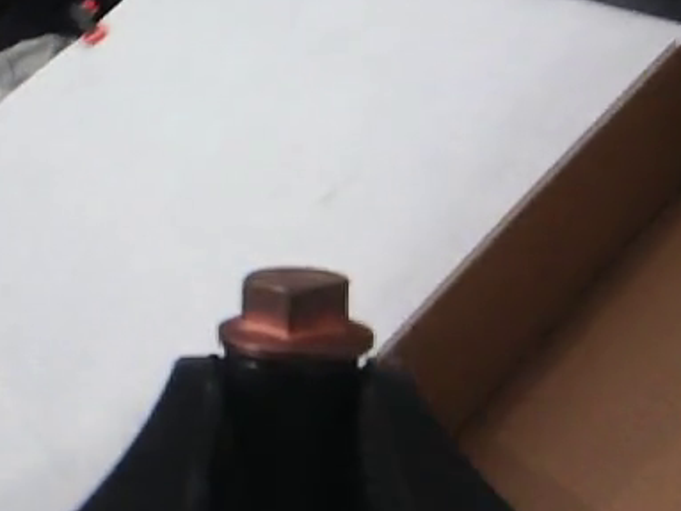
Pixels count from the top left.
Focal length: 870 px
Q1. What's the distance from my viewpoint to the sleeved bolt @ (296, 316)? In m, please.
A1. 0.107 m.

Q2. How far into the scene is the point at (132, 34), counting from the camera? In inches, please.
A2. 22.8 in.

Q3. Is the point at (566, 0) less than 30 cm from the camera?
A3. No.

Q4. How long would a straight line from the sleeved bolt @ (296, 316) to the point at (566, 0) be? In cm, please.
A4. 33.8 cm.

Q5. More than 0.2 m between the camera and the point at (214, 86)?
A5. Yes.

